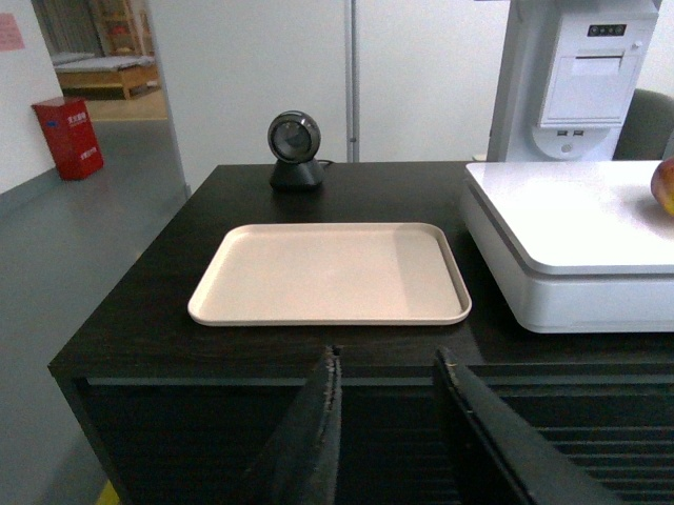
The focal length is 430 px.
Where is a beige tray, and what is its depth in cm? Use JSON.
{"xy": [344, 273], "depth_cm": 52.2}
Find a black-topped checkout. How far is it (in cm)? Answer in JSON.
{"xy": [176, 399], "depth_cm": 40.9}
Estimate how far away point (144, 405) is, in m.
0.415
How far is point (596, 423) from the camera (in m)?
0.400
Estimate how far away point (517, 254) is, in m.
0.409
